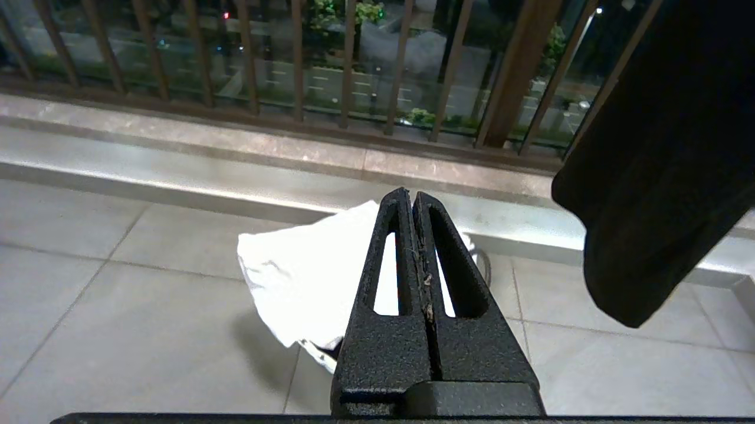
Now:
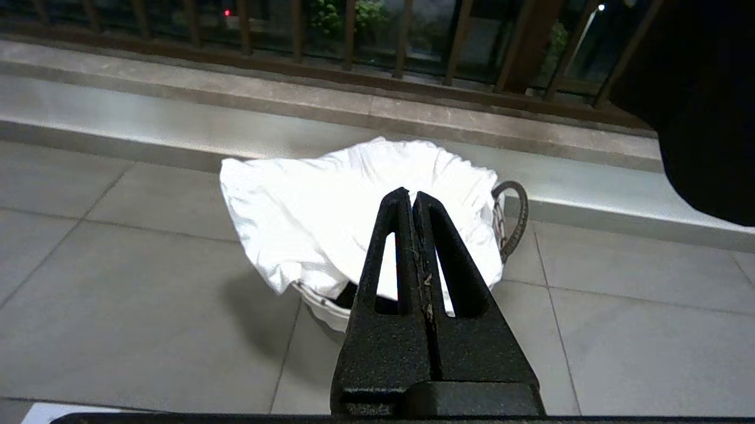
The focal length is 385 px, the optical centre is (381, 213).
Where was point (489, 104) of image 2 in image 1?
[470, 158]
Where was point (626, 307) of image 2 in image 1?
[591, 339]
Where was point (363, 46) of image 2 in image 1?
[357, 103]
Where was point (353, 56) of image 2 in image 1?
[349, 112]
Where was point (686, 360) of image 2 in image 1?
[641, 387]
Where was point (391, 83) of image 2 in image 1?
[382, 140]
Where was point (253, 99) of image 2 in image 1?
[260, 155]
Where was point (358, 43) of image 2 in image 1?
[353, 101]
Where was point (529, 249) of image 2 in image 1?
[507, 284]
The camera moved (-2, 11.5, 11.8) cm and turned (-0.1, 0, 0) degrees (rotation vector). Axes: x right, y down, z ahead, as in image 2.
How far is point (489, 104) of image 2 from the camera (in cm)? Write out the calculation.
Match in image 1: (470, 158)
Lens distortion: small
Corrected for the turn = (470, 158) rotated by (0.1, 0, 0) degrees = (470, 157)
Parallax in y = 157 - 104 = 53 px
Pixels from centre = 157 - 213 = -56 px
Depth = (focal length × move down - pixels from centre × move ahead) / parallax = (385 × 11.5 - (-56) × 11.8) / 53 = (4427.5 - (-660.8)) / 53 = 5088.3 / 53 = 96.0 cm
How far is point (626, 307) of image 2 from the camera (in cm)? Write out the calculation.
Match in image 1: (591, 339)
Lens distortion: small
Corrected for the turn = (591, 339) rotated by (0.1, 0, 0) degrees = (591, 338)
Parallax in x = 591 - 626 = -35 px
Pixels from centre = 591 - 381 = 210 px
Depth = (focal length × move right - pixels from centre × move ahead) / parallax = (385 × (-2) - 210 × 11.8) / (-35) = (-770 - 2478) / (-35) = -3248 / (-35) = 92.8 cm
